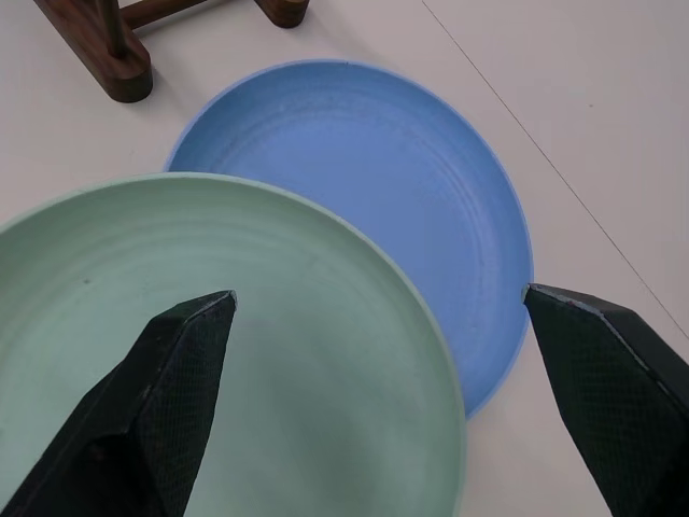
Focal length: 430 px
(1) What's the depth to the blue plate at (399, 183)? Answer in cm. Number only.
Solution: 24.3
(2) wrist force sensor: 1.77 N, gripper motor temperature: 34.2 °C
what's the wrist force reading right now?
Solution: 1.77 N
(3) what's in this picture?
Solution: two dark gripper fingers over a pale green plate that overlaps a blue plate on a white surface, with part of a dark wooden object at the top left.
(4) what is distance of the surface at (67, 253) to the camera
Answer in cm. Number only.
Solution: 14.5
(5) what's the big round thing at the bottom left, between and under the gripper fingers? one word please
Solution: plate
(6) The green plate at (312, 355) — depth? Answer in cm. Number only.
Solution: 17.4
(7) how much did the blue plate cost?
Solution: can't tell its price from a photo.
